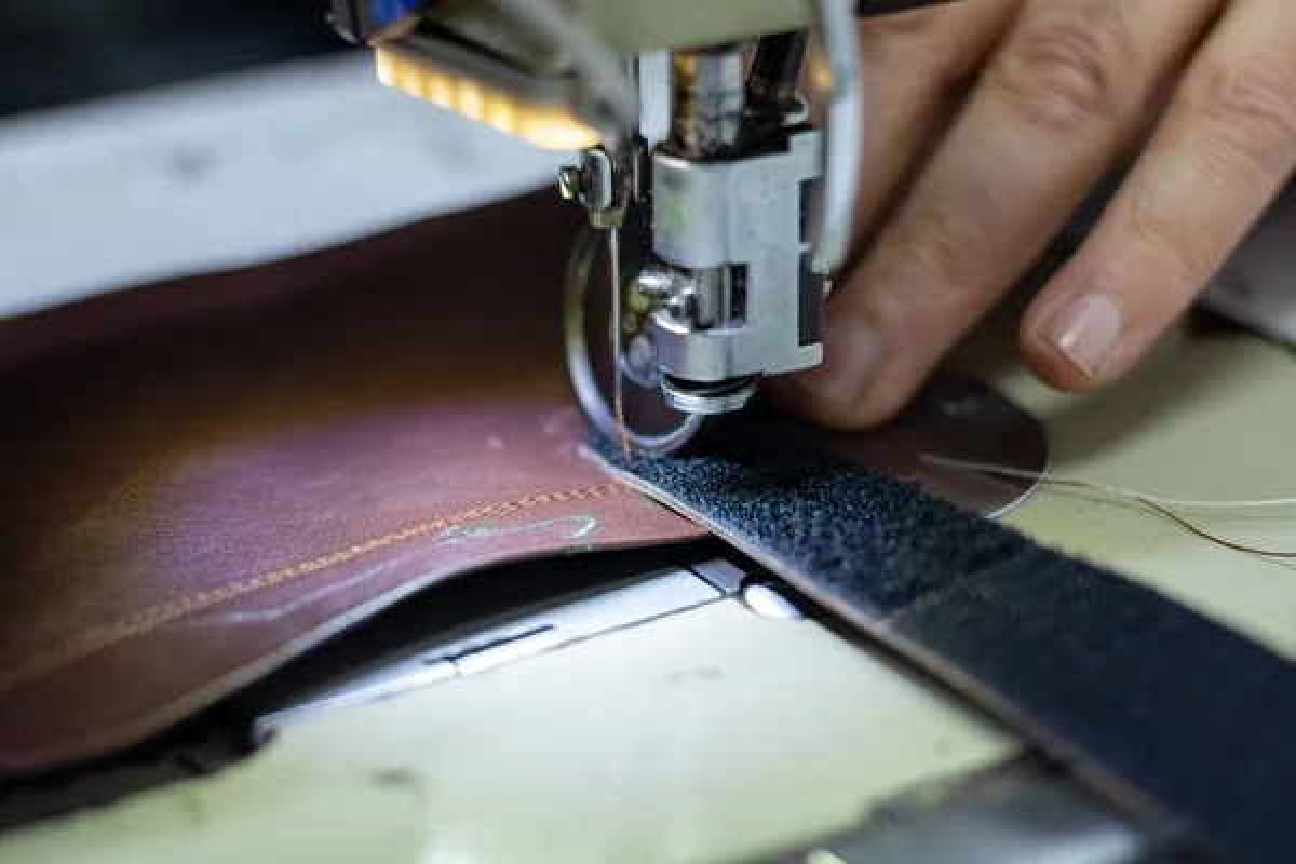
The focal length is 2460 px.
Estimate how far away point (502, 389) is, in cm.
30.3
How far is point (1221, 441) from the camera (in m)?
0.294
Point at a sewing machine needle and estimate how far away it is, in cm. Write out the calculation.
Location: (616, 342)
Opposite edges: (612, 230), (627, 467)
Span in the image = √((627 − 612)² + (467 − 230)²) = 237 px
Real span ≈ 2.8 cm
Depth = focal length × real span ÷ span in the image = 2460 × 2.8 ÷ 237 = 29.1 cm
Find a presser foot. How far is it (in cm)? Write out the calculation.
Location: (633, 353)
Opposite edges: (588, 230), (649, 454)
Span in the image = √((649 − 588)² + (454 − 230)²) = 232 px
Real span ≈ 2.7 cm
Depth = focal length × real span ÷ span in the image = 2460 × 2.7 ÷ 232 = 28.6 cm
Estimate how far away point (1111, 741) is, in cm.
22.5
